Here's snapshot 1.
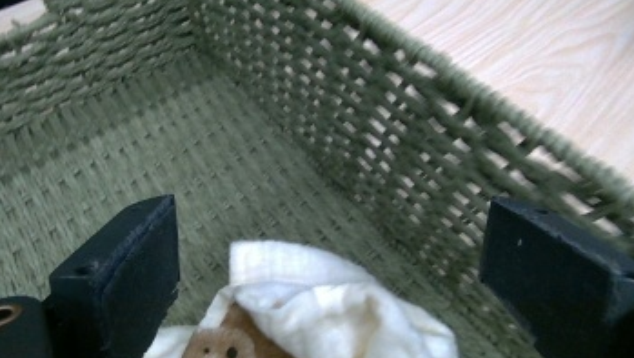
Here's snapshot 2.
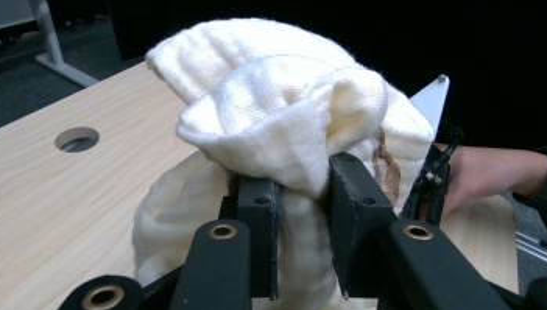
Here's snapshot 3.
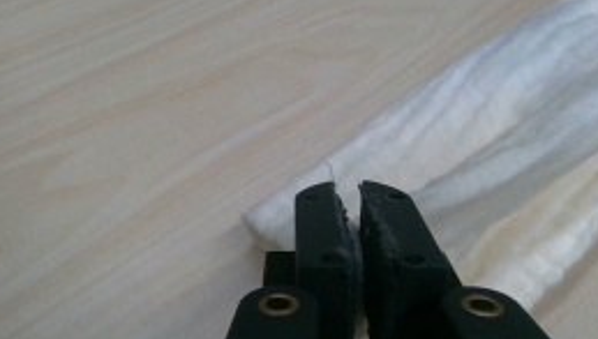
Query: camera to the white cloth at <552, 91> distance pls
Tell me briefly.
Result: Approximately 17.7 cm.
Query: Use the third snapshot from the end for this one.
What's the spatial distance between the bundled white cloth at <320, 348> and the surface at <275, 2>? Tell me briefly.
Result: Close to 16.3 cm.
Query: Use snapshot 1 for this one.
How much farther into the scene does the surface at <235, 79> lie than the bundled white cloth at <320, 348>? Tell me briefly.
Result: The surface at <235, 79> is farther by 12.4 cm.
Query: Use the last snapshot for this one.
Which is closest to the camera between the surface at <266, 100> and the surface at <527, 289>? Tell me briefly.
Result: The surface at <527, 289> is closer.
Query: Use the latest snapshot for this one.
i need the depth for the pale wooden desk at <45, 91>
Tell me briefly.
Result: Roughly 19.0 cm.
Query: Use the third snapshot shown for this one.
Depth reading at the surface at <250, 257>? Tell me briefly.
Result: 14.5 cm from the camera.
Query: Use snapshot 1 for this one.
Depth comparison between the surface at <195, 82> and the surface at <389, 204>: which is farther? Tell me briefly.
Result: The surface at <195, 82> is further.
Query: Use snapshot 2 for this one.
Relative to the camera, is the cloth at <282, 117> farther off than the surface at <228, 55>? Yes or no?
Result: No.
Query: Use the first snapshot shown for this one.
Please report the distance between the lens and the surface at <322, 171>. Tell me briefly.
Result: About 25.2 cm from the camera.
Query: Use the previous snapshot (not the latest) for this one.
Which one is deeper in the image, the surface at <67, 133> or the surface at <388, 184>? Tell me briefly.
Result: Probably the surface at <67, 133>.
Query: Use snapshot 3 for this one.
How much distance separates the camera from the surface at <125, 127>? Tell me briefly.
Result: The surface at <125, 127> sits about 17.8 cm away.
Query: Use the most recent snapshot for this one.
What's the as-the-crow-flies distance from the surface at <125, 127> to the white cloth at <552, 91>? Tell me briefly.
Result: About 15.1 cm.
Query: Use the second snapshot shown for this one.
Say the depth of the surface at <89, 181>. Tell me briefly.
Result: Roughly 36.7 cm from the viewpoint.
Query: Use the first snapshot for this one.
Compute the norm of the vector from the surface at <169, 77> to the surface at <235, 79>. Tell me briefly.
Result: approx 5.2 cm
